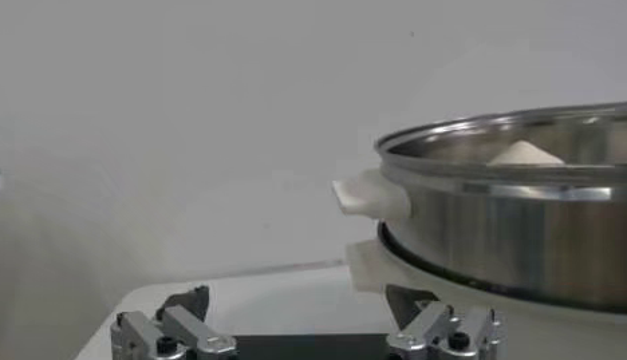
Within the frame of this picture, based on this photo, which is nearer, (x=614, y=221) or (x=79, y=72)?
(x=614, y=221)

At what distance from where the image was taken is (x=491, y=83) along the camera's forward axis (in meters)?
0.639

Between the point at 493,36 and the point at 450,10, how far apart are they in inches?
2.76

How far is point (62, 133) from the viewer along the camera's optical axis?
0.634m

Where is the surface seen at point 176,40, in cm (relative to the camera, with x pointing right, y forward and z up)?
(-19.5, 61.2, 19.7)

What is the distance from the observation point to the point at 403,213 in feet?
0.976

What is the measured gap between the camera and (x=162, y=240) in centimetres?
67.7

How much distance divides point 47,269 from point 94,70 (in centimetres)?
33.5

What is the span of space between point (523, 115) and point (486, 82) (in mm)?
196

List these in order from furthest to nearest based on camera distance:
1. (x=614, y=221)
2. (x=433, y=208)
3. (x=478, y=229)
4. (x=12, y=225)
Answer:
1. (x=12, y=225)
2. (x=433, y=208)
3. (x=478, y=229)
4. (x=614, y=221)

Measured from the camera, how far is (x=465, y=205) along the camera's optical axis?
0.255m

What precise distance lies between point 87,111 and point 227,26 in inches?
9.58

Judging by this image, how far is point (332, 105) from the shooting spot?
0.638 m

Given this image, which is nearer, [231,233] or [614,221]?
[614,221]

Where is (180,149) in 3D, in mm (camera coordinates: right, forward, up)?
(-200, 646, 46)

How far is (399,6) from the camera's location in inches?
24.05

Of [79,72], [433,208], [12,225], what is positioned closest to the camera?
[433,208]

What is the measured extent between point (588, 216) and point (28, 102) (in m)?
0.700

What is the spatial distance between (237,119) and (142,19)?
0.631ft

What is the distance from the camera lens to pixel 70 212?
0.661 metres

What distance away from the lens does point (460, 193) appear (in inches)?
10.06

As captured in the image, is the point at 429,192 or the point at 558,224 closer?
the point at 558,224

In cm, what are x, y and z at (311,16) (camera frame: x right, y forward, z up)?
(-0.4, 61.0, 22.4)
